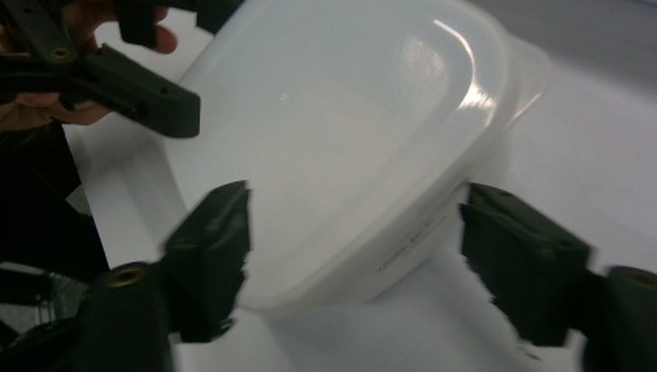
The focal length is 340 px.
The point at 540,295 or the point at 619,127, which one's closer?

point at 540,295

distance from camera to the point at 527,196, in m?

0.141

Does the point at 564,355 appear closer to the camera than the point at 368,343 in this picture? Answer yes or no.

Yes.

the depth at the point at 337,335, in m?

0.148

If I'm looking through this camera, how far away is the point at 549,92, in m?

0.156

